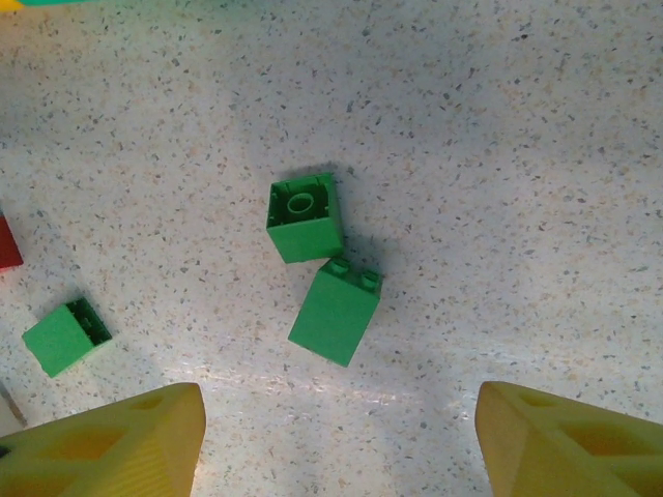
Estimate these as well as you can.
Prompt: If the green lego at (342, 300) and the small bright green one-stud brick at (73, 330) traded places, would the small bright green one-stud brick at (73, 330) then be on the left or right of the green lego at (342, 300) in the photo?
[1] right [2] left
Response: 1

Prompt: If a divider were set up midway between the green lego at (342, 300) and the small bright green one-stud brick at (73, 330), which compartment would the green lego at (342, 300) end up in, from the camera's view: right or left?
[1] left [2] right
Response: 2

